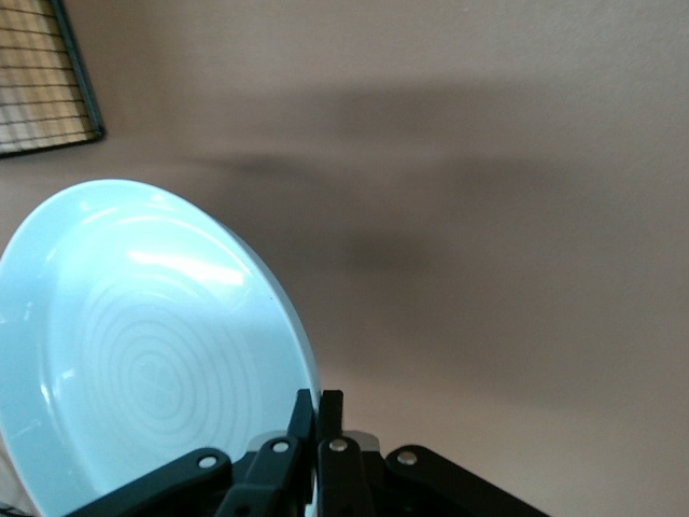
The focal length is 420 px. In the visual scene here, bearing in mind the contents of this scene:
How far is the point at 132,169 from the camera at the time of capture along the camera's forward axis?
386mm

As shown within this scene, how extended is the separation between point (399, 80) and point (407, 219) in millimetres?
96

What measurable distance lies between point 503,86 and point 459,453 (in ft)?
1.029

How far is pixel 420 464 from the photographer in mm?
105

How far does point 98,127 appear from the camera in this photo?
374 millimetres

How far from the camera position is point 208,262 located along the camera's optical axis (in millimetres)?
165

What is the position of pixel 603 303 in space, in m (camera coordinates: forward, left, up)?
(0.282, -0.175, -0.029)

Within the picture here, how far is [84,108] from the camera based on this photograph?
1.209ft

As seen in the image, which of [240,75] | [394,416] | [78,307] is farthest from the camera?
[394,416]

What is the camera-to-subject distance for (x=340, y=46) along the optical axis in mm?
278

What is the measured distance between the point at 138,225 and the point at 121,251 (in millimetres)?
15

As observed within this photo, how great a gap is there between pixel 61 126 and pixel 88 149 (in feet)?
0.153

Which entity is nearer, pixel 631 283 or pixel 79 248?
pixel 79 248

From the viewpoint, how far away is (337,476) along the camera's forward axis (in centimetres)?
9.9

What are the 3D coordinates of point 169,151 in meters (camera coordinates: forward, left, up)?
(0.362, 0.155, 0.095)

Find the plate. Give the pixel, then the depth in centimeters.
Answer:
(141,357), 18.5 centimeters

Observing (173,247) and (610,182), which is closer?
(173,247)

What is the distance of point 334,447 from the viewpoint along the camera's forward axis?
11.6 centimetres
